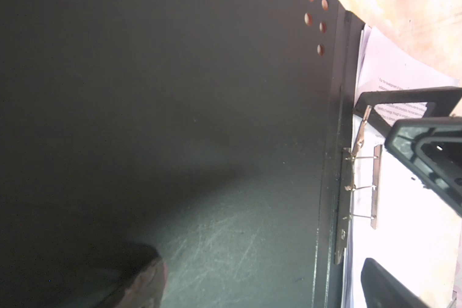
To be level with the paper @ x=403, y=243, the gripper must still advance 13.5 cm.
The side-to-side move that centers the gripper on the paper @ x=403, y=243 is 19.7 cm right.
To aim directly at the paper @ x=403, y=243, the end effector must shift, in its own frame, down.
